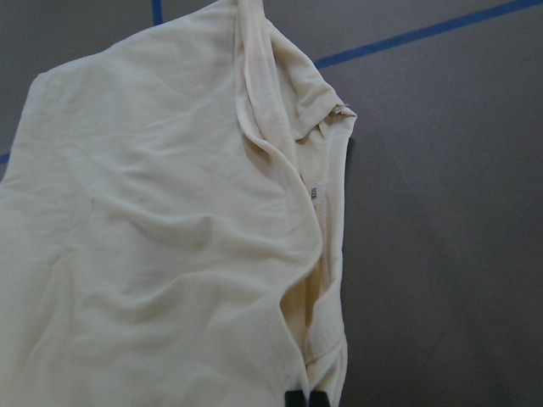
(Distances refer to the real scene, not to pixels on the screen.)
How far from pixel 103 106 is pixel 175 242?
0.506ft

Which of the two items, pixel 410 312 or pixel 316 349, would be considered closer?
pixel 316 349

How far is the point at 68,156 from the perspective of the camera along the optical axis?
0.343 meters

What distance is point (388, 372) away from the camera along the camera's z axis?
230mm

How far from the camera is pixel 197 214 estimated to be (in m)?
0.279

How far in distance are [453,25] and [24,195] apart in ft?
1.273

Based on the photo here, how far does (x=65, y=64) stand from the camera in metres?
0.378

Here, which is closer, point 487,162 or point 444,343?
point 444,343

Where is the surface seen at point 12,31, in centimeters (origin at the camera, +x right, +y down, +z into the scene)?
(-30.0, -19.7, 44.9)

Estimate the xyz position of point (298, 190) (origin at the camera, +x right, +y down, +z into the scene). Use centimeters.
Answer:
(1.7, -0.8, 25.7)

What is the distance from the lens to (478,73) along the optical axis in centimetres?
29.3

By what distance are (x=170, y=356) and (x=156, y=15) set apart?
0.331 meters

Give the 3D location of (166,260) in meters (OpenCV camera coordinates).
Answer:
(-0.075, 0.042, 0.278)

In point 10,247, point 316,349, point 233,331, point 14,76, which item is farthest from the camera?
point 14,76

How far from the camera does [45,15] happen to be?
17.56 inches

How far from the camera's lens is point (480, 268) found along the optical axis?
0.793 feet

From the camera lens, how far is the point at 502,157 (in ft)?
0.870

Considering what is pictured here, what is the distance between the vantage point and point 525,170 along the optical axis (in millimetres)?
258

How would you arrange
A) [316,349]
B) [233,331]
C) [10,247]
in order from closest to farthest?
1. [316,349]
2. [233,331]
3. [10,247]

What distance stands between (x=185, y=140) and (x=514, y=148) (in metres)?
0.239

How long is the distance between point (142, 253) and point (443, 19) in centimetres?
30.1

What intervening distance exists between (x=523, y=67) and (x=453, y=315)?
191 millimetres

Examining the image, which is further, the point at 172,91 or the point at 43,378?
the point at 172,91
